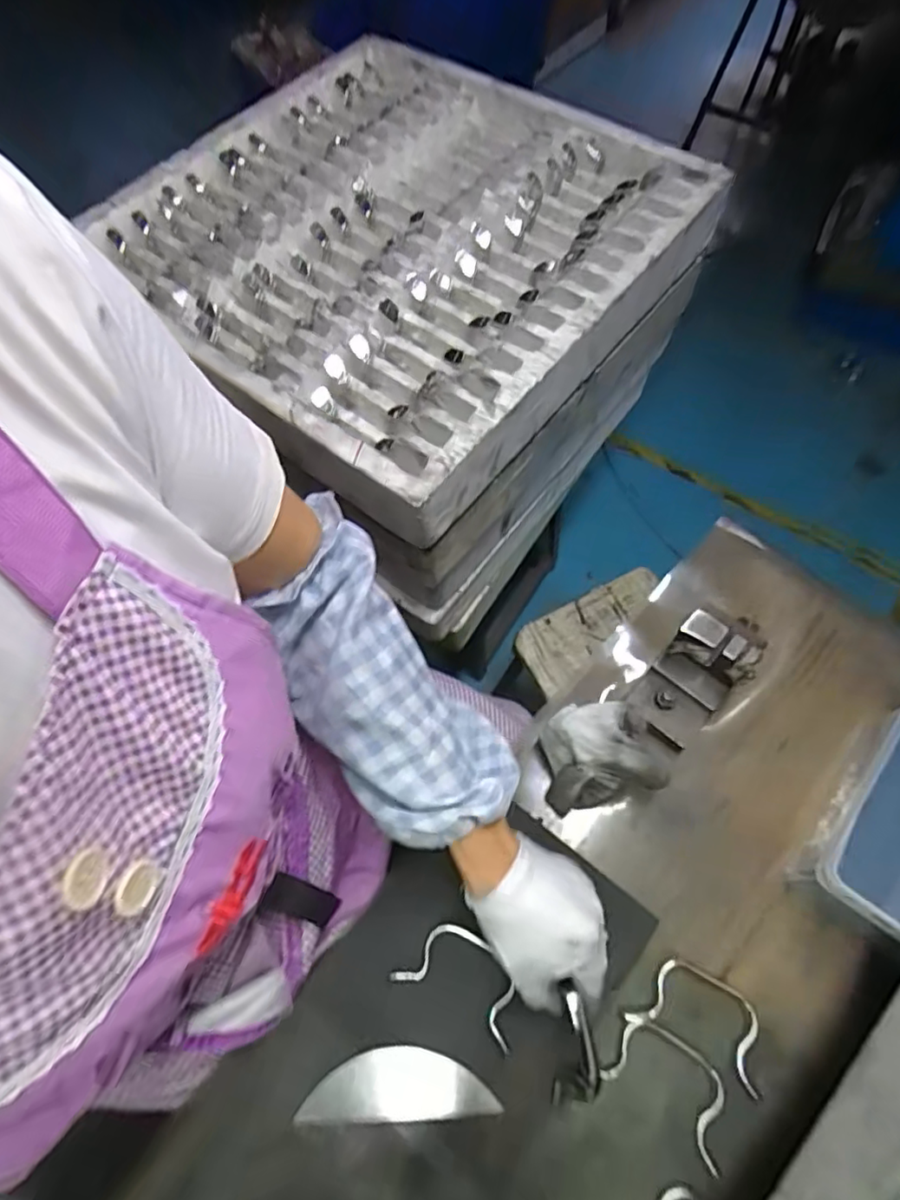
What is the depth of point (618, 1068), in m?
0.407
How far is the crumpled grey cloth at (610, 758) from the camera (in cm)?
49.5
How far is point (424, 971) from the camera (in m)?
0.438
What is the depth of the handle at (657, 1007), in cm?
43.4
